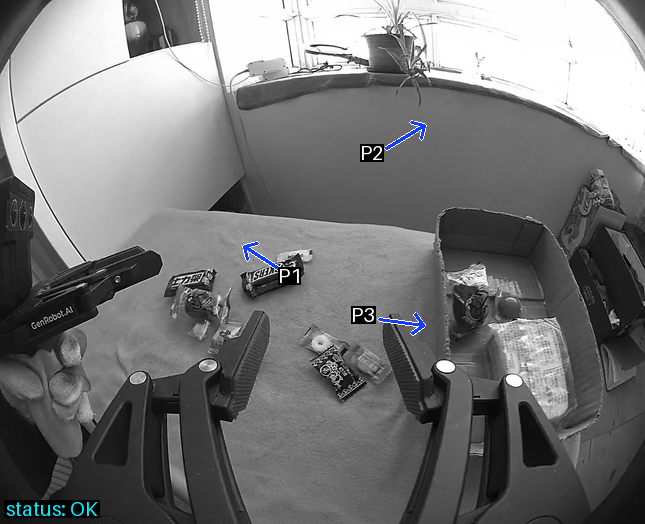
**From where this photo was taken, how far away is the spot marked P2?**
about 0.548 m

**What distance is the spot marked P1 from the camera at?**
about 0.358 m

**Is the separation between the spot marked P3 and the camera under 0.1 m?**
nope

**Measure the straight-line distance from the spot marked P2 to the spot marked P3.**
about 0.540 m

